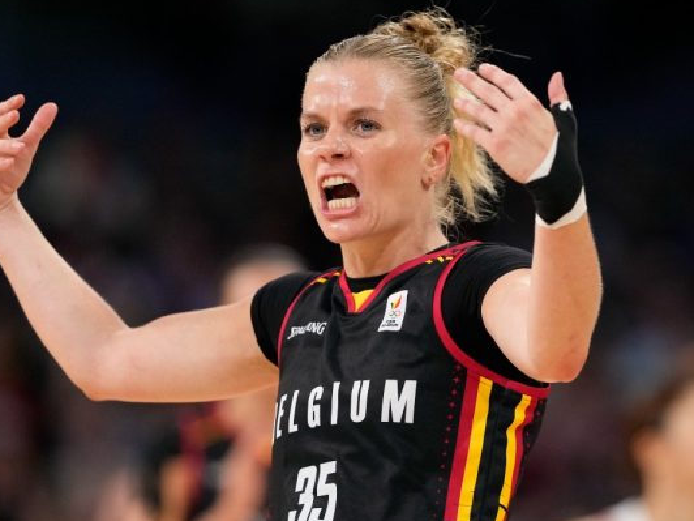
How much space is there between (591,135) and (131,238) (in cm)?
479

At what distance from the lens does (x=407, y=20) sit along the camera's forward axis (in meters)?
7.62

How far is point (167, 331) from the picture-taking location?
25.9ft

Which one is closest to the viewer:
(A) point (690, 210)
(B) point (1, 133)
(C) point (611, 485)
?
(B) point (1, 133)

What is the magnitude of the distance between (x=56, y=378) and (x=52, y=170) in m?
2.01

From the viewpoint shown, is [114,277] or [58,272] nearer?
[58,272]

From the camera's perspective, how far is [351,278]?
23.8 feet

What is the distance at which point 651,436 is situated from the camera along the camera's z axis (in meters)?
12.1

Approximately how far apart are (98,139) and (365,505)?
14.5m

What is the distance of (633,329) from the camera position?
1997 cm

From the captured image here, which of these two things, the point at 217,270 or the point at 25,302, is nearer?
the point at 25,302

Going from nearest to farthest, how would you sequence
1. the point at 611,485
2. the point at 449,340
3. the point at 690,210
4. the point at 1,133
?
the point at 449,340 → the point at 1,133 → the point at 611,485 → the point at 690,210

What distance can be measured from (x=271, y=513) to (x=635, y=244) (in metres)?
14.3

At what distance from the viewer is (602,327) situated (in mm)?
20201

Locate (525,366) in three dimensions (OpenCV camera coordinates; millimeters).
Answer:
(339, 201, 6046)

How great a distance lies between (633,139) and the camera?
23.6m

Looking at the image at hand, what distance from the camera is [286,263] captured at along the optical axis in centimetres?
1345

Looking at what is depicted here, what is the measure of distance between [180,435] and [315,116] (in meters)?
6.49

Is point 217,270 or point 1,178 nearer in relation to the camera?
point 1,178

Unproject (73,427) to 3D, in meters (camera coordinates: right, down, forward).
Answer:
(-1.60, 0.97, 18.53)

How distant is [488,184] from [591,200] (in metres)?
14.4

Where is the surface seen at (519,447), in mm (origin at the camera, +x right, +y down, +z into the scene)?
(367, 396, 6741)

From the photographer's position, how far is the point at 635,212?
2178 centimetres
